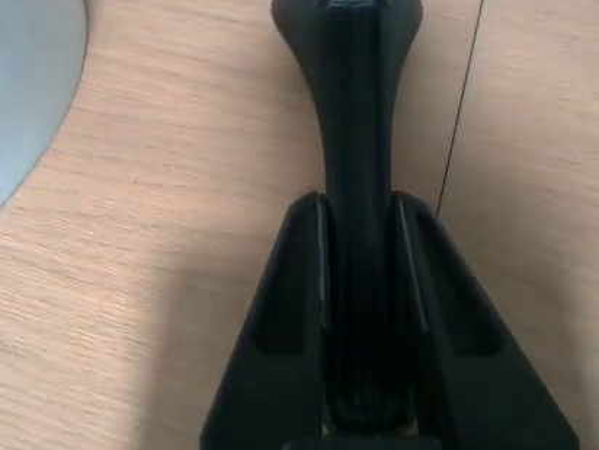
Depth of point (44, 319) from the viewer in millimetres? 138 mm
Is point (199, 37) farther from the camera than point (487, 188), or is it the other way around? Point (199, 37)
Distance between point (199, 37) and point (197, 222) please
Measure in millimetres. 67 mm
How far is point (564, 133) from me, looking through this camera in millimetres? 148 mm
